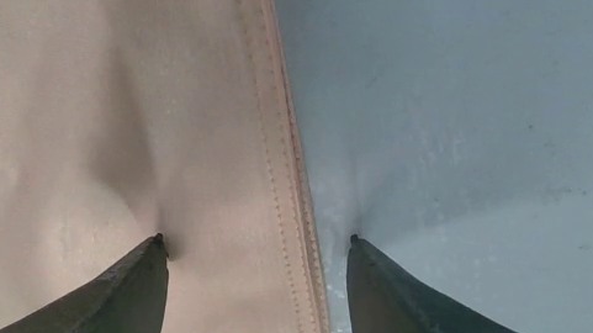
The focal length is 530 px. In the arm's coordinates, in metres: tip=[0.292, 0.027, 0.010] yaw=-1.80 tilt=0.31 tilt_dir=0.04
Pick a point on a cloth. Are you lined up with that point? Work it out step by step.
Cloth: pixel (11, 95)
Going straight down, the gripper lands at: (256, 240)
Error right in the picture ~ -0.060 m
Error up in the picture ~ 0.043 m
Picture right, in the arm's axes = (cos(yaw), sin(yaw)) = (cos(-1.80), sin(-1.80)) = (-0.227, -0.974)
Picture up, in the arm's axes = (-sin(yaw), cos(yaw)) = (0.974, -0.227)
Move = error right * picture right + error up * picture up = -0.060 * (-0.227, -0.974) + 0.043 * (0.974, -0.227) = (0.056, 0.049) m
Target = tip + move = (0.292, 0.027) + (0.056, 0.049) = (0.348, 0.076) m
Distance to move = sqrt(0.056**2 + 0.049**2) = 0.074 m
Lined up (within 0.02 m)? 0.074 >= 0.02, so no
